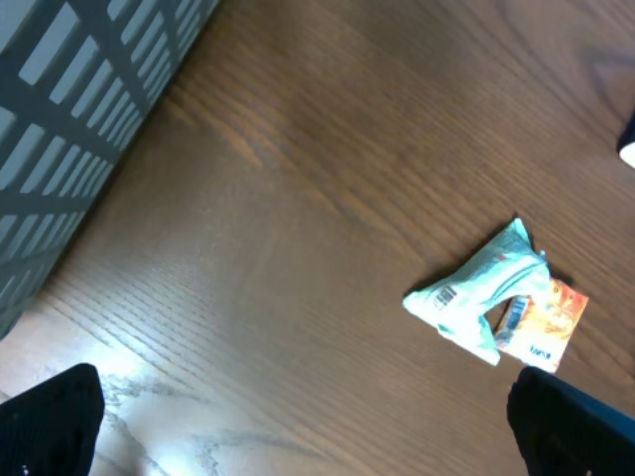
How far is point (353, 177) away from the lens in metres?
0.36

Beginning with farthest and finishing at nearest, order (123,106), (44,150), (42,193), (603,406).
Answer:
(123,106) > (42,193) > (44,150) > (603,406)

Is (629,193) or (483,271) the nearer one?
(483,271)

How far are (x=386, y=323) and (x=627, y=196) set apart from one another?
265 millimetres

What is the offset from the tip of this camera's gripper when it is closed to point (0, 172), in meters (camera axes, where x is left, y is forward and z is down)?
(0.108, 0.052, -0.057)

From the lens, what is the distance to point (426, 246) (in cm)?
37.6

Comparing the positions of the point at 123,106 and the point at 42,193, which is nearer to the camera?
the point at 42,193

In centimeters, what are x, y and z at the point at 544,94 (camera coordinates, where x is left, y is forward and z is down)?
(-20.7, 39.7, -13.1)

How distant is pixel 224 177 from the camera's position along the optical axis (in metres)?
0.34

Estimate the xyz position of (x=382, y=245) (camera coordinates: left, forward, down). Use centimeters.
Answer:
(-5.5, 36.9, 0.6)

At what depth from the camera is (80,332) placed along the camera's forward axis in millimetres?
323

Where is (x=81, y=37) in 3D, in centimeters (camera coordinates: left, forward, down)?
(8.1, 14.3, -6.9)

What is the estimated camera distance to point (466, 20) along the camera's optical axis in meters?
0.38

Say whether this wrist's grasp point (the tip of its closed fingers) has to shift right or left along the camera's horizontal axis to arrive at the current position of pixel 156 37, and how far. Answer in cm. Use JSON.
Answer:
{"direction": "left", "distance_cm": 7.7}

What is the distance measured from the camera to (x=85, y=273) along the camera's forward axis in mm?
323

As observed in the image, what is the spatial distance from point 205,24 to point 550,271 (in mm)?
370

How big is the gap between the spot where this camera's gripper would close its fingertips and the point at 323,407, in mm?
287

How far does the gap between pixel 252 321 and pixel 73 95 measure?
22.6cm

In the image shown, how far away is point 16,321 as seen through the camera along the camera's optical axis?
297 mm

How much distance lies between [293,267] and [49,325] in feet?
0.63

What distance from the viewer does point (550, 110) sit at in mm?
398

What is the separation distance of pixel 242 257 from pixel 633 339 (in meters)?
0.38

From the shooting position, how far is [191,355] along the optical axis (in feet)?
1.11

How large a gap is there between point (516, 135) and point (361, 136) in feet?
0.48

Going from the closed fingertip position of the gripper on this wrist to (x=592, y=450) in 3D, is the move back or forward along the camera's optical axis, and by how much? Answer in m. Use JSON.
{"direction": "back", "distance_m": 0.023}

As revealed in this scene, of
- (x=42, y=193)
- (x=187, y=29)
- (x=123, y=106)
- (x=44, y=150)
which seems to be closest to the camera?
(x=44, y=150)

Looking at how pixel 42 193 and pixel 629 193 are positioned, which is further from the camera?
pixel 629 193
